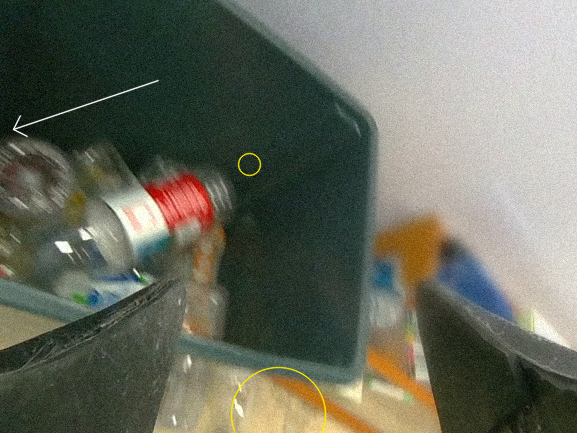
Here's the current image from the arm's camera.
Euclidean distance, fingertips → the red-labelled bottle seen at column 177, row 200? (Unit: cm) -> 27
